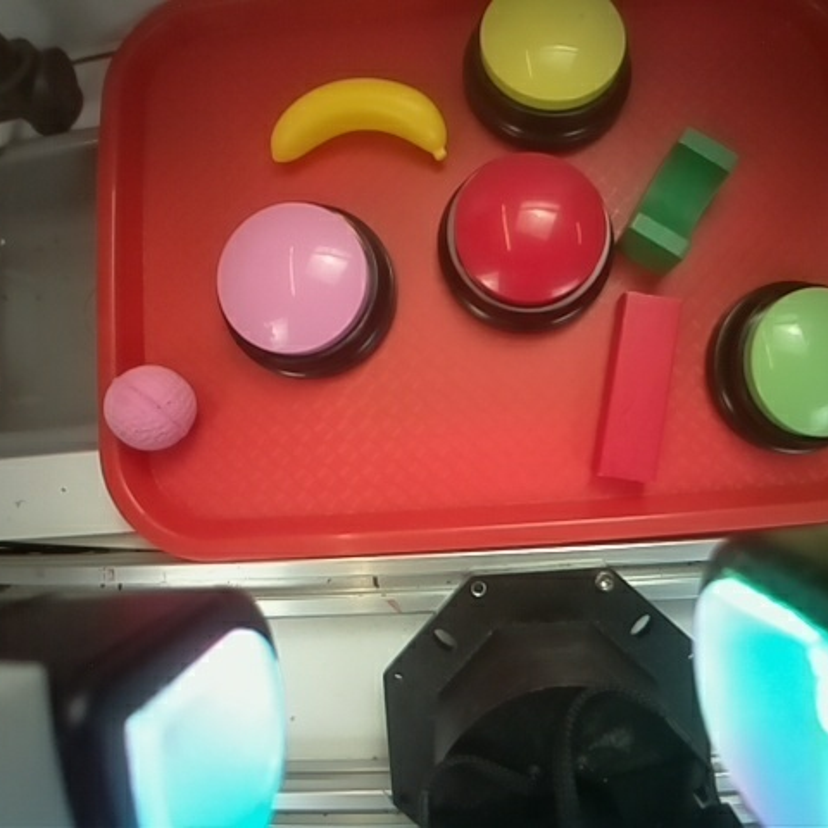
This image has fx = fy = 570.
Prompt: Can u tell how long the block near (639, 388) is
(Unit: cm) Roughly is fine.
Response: 9cm

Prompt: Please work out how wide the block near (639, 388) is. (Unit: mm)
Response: 31mm

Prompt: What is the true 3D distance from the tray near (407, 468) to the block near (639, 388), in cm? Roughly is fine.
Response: 12cm

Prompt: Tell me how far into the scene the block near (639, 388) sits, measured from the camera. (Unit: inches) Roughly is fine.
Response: 11in

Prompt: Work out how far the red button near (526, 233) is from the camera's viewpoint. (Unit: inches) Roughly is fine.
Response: 10in

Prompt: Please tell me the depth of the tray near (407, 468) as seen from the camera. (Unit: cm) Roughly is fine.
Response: 29cm

